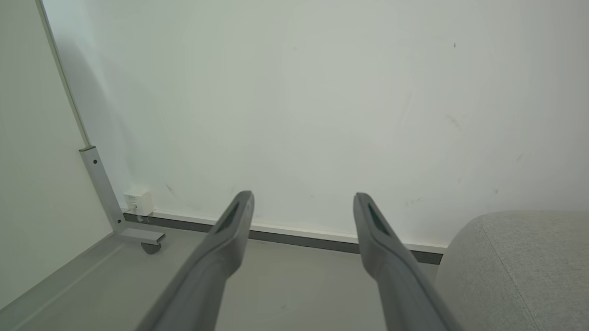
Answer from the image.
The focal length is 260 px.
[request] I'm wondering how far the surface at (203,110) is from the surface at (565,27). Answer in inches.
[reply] 34.3 in
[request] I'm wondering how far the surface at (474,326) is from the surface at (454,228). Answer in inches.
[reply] 17.1 in
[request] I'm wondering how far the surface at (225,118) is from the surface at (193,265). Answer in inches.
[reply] 29.2 in
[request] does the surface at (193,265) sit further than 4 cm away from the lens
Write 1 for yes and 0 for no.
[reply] 1
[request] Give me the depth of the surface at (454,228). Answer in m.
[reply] 0.676 m
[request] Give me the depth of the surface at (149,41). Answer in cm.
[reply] 75.7 cm
